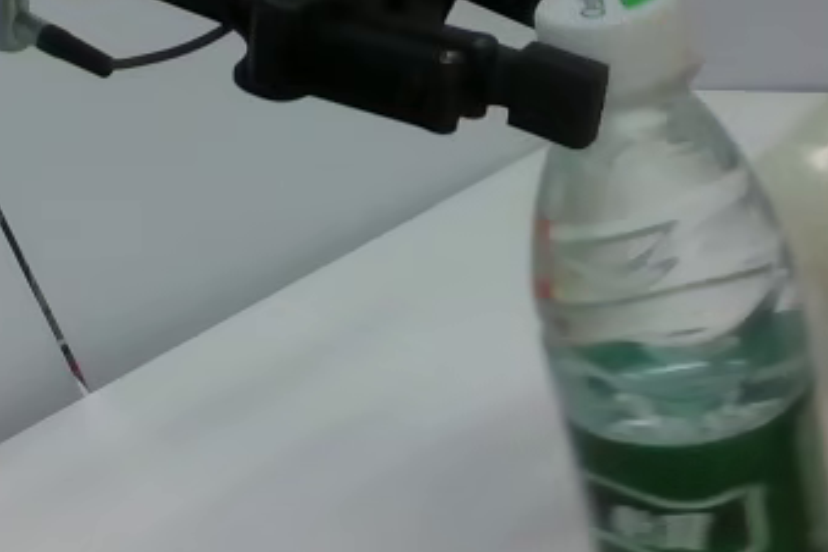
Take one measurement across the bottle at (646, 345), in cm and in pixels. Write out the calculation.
Actual span ~ 6.0 cm
Edge pixels: (547, 366), (805, 314)
Span in pixels = sqrt((805 - 547)**2 + (366 - 314)**2) = 263 px
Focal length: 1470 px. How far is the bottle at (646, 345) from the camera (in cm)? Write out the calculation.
Distance from the camera = focal length * actual span / span in pixels = 1470 * 6.0 / 263 = 33.5 cm
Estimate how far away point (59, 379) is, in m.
0.861
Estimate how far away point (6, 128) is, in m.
0.845
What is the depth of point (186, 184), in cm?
87.6
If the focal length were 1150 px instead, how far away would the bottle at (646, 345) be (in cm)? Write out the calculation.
Distance from the camera = focal length * actual span / span in pixels = 1150 * 6.0 / 263 = 26.2 cm
